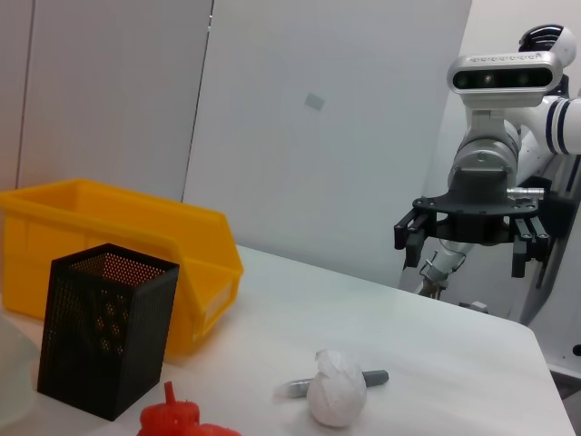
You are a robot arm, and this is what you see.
(1) Check whether the pen holder @ 110,302 measures more than 23cm from side to side. Answer yes or no.
Solution: no
(2) For this image, determine the depth of the grey pen-like stick. (Unit: centimeters) A rough figure will do.
Solution: Estimated at 50cm.
(3) What depth would a depth sensor at the camera report for the pen holder @ 110,302? (Unit: centimeters) A rough figure will do.
Solution: Around 40cm.
